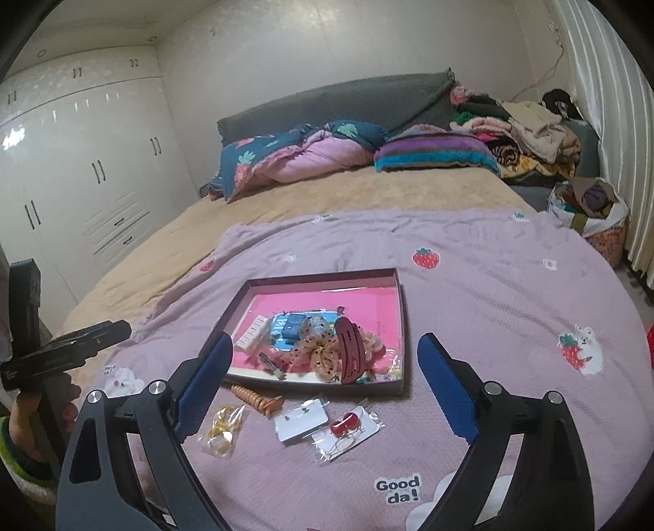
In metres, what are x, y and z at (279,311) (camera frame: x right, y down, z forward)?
(-0.085, 0.080, 0.464)

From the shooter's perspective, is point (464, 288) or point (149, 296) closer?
point (464, 288)

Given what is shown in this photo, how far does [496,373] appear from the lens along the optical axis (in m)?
0.248

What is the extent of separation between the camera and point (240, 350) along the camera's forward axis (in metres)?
0.358

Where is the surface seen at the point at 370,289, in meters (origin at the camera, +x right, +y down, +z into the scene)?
(0.083, 0.039, 0.458)

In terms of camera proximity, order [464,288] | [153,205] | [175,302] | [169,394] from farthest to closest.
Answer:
[153,205] → [175,302] → [464,288] → [169,394]

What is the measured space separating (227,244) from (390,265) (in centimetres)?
51.2

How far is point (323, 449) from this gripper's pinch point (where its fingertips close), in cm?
19.7

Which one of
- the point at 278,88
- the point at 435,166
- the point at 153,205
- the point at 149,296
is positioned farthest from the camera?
the point at 153,205

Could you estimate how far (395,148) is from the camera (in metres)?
1.106

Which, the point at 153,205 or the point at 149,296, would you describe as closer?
the point at 149,296

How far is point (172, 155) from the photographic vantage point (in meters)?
2.300

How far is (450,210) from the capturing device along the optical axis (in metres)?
0.665

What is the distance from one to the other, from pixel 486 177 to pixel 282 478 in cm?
114.9

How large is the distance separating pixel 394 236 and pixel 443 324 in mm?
296

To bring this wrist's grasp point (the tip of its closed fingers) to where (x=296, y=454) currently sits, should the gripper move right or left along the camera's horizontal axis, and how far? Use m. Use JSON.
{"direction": "left", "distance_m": 0.034}

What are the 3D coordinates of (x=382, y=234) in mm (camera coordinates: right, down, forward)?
(143, -84, 612)

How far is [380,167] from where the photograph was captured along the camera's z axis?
1.146m

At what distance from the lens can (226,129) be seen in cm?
205.4

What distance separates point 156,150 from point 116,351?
8.564 ft

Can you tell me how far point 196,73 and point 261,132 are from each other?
1.251 metres

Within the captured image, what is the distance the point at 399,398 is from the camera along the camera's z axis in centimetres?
26.8

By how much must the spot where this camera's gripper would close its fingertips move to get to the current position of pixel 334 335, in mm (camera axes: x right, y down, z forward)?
(15, 67, 252)

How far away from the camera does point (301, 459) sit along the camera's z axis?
22.6 cm

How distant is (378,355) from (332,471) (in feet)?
0.566

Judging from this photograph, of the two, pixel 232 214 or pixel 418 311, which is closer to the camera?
pixel 418 311

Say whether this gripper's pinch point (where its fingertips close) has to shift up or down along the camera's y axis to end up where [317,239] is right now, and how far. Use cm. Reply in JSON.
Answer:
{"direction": "up", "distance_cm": 11.2}
